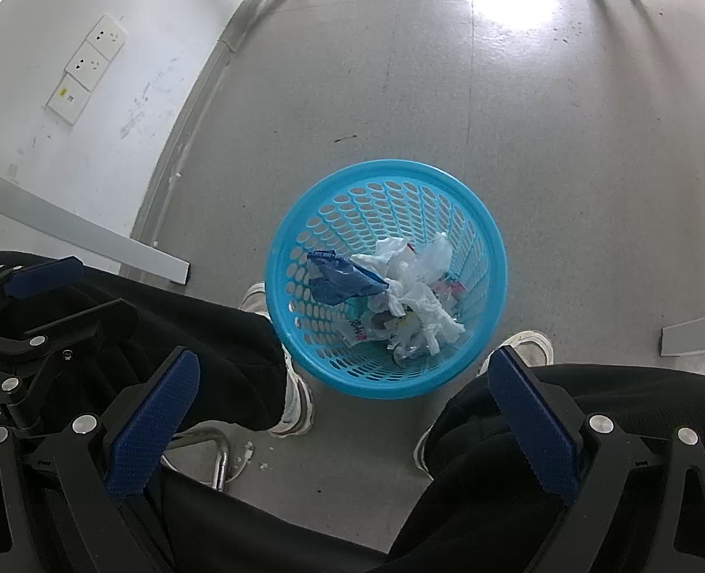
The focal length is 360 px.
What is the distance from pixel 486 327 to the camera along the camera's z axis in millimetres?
344

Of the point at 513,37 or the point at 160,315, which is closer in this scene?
the point at 160,315

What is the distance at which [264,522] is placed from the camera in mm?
231

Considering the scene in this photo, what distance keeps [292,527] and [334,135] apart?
0.724 metres

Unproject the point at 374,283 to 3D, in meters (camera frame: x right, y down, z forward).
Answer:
(0.027, -0.003, 0.454)

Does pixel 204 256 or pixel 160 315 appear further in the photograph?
pixel 204 256

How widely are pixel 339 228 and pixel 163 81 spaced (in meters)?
0.674

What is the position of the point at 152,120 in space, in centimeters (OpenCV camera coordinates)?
(-50.1, -40.3, 72.9)

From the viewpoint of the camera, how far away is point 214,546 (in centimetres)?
18.8

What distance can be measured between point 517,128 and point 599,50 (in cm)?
39.6

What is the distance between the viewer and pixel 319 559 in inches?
7.72

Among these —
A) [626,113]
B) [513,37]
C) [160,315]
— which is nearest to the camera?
[160,315]

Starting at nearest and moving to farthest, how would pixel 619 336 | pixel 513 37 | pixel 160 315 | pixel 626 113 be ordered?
pixel 160 315 → pixel 619 336 → pixel 626 113 → pixel 513 37

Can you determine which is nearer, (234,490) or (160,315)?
(160,315)

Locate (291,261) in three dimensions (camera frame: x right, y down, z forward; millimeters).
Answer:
(-76, -31, 444)

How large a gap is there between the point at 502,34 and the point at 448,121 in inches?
13.14

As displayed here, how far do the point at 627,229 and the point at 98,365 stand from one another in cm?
79.8

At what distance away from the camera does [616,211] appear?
54.3cm

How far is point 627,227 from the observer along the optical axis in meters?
0.531

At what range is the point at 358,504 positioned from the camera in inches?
22.18

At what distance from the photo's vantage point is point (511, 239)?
594mm

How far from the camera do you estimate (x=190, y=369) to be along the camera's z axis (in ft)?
0.341

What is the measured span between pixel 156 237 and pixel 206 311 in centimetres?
51.0
